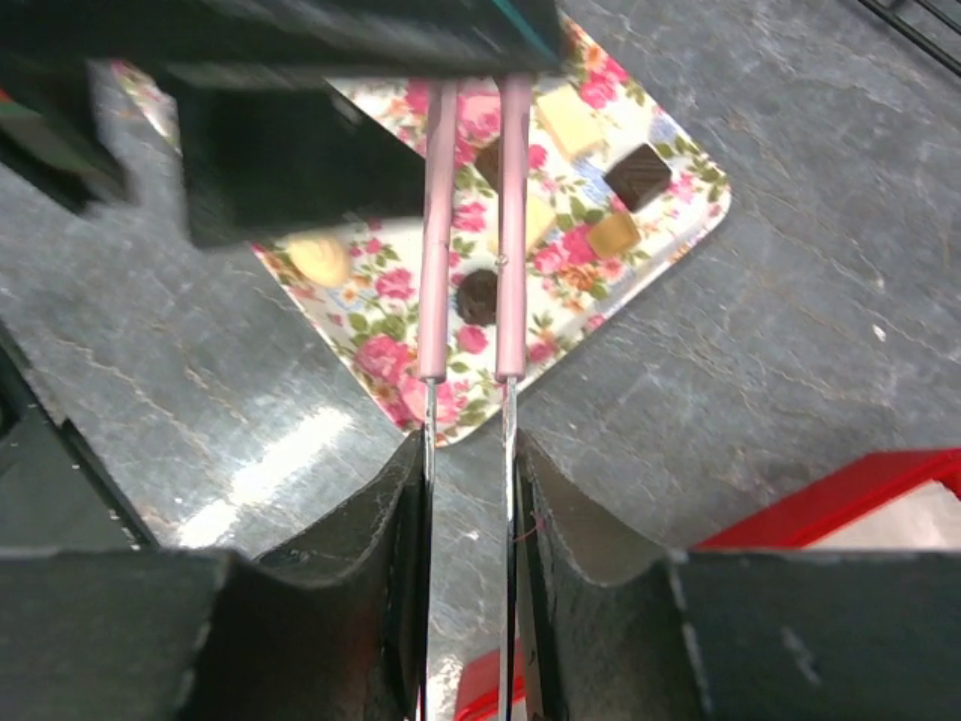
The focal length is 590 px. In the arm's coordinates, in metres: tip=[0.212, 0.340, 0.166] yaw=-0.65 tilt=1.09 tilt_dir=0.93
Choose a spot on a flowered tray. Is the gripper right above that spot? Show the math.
Flowered tray: pixel (365, 319)
Going straight down, the gripper lands at: (482, 468)
Error right in the picture ≈ -0.060 m
Error up in the picture ≈ 0.077 m
Picture right, in the arm's axes = (cos(yaw), sin(yaw)) = (cos(-0.65), sin(-0.65)) = (0.796, -0.605)
Picture up, in the arm's axes = (-sin(yaw), cos(yaw)) = (0.605, 0.796)
Move = error right · picture right + error up · picture up = -0.060 · (0.796, -0.605) + 0.077 · (0.605, 0.796) = (-0.001, 0.098) m
New position = tip + move = (0.212, 0.340) + (-0.001, 0.098) = (0.211, 0.438) m
Length of the move = √((-0.001)² + 0.098²) = 0.098 m
Lined up (within 0.02 m)? 0.098 ≥ 0.02, so no
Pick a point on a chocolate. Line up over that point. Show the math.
Chocolate: pixel (638, 179)
Going straight down, the gripper lands at: (482, 468)
Error right in the picture ≈ 0.083 m
Error up in the picture ≈ 0.146 m
Picture right, in the arm's axes = (cos(yaw), sin(yaw)) = (cos(-0.65), sin(-0.65)) = (0.796, -0.605)
Picture up, in the arm's axes = (-sin(yaw), cos(yaw)) = (0.605, 0.796)
Move = error right · picture right + error up · picture up = 0.083 · (0.796, -0.605) + 0.146 · (0.605, 0.796) = (0.154, 0.066) m
New position = tip + move = (0.212, 0.340) + (0.154, 0.066) = (0.366, 0.406) m
Length of the move = √(0.154² + 0.066²) = 0.168 m
Lined up to begin with (within 0.02 m)? 0.168 ≥ 0.02, so no
